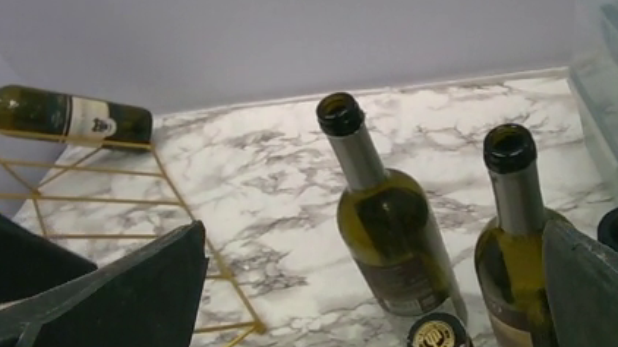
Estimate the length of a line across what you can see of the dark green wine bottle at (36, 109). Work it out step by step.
Physical size ~ 6.2 cm
Edge pixels: (33, 132), (39, 90)
Apparent size = sqrt((39 - 33)**2 + (132 - 90)**2) = 42 px
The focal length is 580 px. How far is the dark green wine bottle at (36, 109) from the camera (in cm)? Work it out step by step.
Distance from the camera = focal length * physical size / apparent size = 580 * 6.2 / 42 = 85.6 cm
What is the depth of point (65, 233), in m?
0.834
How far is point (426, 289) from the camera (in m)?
0.468
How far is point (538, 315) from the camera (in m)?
0.372
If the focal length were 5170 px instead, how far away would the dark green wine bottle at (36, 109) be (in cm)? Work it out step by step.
Distance from the camera = focal length * physical size / apparent size = 5170 * 6.2 / 42 = 763.2 cm
